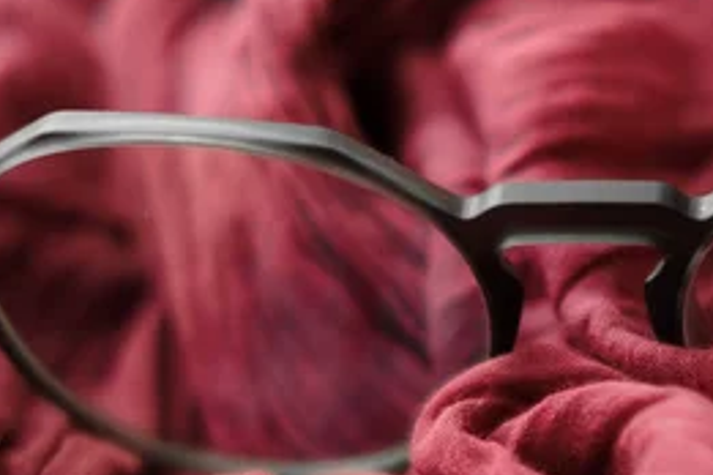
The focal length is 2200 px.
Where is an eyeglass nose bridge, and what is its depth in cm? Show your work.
Location: (588, 227)
Endpoints: (460, 222), (706, 244)
Size in pixels = √((706 − 460)² + (244 − 222)²) = 247 px
True size ≈ 2.2 cm
Distance = focal length × true size ÷ size in pixels = 2200 × 2.2 ÷ 247 = 19.6 cm
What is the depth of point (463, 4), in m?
0.236
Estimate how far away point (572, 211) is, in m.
0.196
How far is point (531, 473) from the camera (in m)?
0.168
